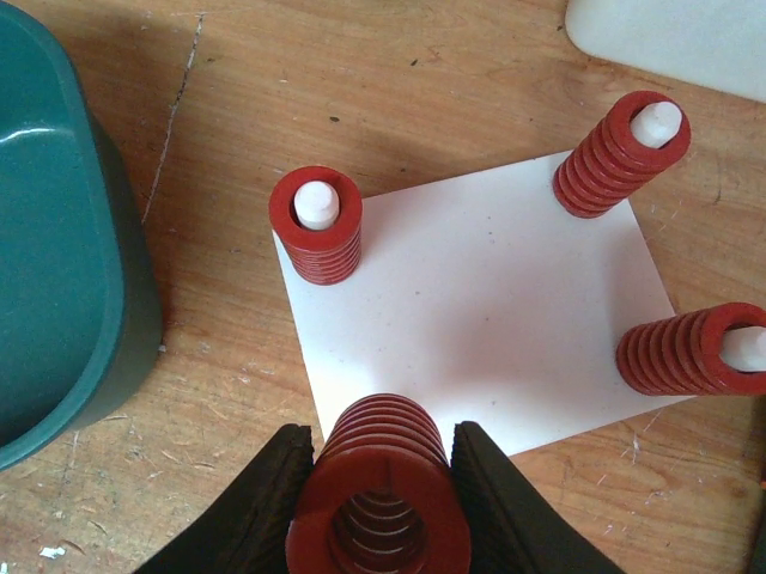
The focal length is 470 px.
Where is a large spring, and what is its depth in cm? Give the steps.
Location: (611, 164)
Endpoints: (598, 124), (642, 186)
Size in pixels = √((642 - 598)² + (186 - 124)²) = 76 px
Actual size ≈ 2.8 cm
Distance from the camera = focal length × actual size / size in pixels = 470 × 2.8 / 76 = 17.3 cm
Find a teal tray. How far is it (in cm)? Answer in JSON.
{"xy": [80, 317], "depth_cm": 19.7}
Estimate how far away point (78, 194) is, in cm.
20.8
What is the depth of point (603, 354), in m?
0.196
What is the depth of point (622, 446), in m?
0.202
